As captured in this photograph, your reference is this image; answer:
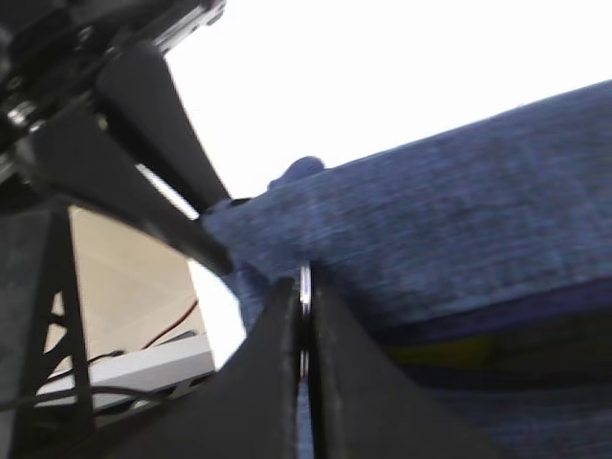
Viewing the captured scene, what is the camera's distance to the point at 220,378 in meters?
0.075

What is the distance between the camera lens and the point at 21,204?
45.5 cm

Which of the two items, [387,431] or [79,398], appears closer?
[387,431]

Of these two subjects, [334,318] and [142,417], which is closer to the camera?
[334,318]

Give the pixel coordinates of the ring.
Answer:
(305,286)

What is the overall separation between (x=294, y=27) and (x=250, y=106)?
92 mm

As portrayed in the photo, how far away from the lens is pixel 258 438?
5.8 centimetres

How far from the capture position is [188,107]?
0.473 meters

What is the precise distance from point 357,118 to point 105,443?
45.0 cm

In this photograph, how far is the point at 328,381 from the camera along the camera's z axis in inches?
2.96

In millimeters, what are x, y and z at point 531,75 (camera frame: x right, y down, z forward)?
(169, -103, 358)

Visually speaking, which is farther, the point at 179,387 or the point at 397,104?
the point at 179,387

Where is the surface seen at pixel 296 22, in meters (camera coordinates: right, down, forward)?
(-0.011, -0.185, 0.461)

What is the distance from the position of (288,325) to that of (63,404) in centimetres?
52.9

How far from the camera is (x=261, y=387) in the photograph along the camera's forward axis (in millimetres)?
72

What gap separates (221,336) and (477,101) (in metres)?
0.270

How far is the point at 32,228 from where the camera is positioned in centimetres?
45.5

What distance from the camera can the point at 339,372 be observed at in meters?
0.076
